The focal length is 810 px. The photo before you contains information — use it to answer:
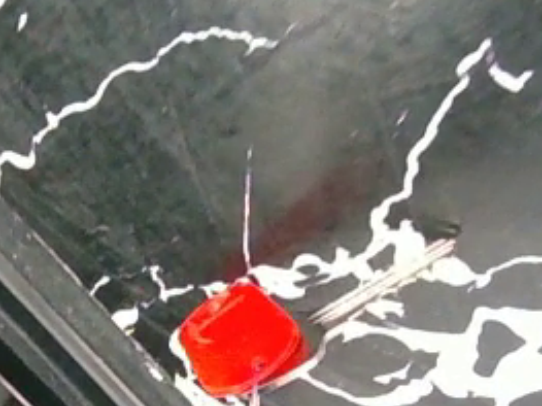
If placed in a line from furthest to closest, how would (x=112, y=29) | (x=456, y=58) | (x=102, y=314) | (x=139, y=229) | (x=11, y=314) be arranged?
(x=11, y=314)
(x=102, y=314)
(x=139, y=229)
(x=112, y=29)
(x=456, y=58)

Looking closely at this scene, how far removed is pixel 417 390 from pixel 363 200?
0.054 m

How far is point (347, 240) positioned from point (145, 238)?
0.051 metres

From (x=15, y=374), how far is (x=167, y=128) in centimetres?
11.3

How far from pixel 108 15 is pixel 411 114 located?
6.2cm

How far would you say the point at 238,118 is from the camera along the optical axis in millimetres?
167

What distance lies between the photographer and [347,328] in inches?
7.42

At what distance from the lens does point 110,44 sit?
0.552 ft

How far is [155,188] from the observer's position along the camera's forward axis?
0.185 meters

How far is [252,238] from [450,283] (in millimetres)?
45

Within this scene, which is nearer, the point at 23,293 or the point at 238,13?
the point at 238,13

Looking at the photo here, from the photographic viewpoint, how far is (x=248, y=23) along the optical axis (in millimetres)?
156

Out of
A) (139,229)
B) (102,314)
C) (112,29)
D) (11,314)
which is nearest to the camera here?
(112,29)

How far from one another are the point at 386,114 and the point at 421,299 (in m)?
0.044

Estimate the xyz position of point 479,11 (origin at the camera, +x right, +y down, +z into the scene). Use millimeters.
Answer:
(34, -31, 139)

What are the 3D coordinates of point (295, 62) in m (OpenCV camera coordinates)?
(0.005, -0.026, 0.156)

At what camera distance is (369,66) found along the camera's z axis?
0.152 meters

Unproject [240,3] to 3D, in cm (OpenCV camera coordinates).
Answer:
(-0.6, -3.6, 15.4)

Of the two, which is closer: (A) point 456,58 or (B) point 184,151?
(A) point 456,58

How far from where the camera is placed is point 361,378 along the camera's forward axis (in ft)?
0.643

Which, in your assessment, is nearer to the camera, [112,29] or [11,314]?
[112,29]

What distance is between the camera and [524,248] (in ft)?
0.526

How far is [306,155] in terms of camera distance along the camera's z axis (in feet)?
0.547
